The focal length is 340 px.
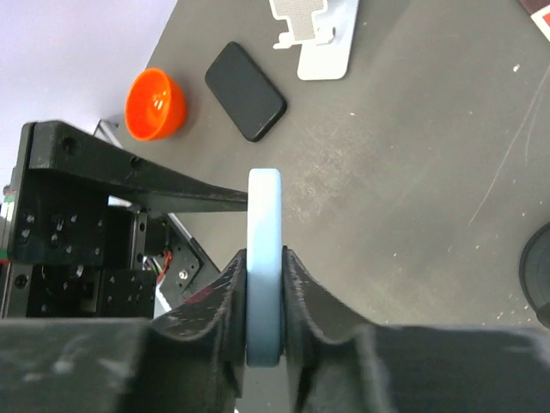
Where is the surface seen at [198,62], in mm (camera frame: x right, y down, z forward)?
(-123, -238, 543)

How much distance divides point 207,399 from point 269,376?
0.42 metres

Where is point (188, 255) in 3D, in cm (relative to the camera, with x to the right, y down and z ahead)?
(-13.4, 7.1, 52.4)

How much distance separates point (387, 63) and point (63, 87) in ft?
1.82

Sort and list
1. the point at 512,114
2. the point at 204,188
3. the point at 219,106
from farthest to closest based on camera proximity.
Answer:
the point at 219,106 > the point at 512,114 > the point at 204,188

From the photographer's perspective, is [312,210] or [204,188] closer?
[204,188]

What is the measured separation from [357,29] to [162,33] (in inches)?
14.70

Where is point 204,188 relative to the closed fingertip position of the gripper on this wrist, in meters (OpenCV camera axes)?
(-0.035, -0.032, 0.037)

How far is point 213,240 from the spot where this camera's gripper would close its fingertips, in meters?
0.37

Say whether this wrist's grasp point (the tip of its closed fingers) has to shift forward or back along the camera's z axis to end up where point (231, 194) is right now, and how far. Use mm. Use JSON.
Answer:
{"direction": "forward", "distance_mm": 43}

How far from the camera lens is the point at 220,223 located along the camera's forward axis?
19.83 inches

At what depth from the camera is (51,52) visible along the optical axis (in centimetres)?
55.2

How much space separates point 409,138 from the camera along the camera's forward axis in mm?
360

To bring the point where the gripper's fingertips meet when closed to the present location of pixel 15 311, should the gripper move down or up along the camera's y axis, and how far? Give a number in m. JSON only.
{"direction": "down", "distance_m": 0.022}

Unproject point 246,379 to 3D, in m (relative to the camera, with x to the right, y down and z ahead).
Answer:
(-0.039, 0.232, 0.459)

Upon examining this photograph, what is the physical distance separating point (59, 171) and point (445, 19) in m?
0.38

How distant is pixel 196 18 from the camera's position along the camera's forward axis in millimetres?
551

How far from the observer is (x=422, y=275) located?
1.141 ft

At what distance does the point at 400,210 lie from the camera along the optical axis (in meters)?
0.36

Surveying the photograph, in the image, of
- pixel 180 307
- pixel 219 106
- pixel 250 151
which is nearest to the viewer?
pixel 180 307

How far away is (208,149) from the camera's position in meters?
0.52

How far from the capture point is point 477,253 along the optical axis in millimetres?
322

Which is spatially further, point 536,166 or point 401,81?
point 401,81

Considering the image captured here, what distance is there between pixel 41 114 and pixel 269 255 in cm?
67.0

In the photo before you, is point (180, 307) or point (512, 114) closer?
point (180, 307)

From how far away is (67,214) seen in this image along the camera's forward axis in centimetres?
15.6

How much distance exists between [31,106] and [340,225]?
57.7 cm
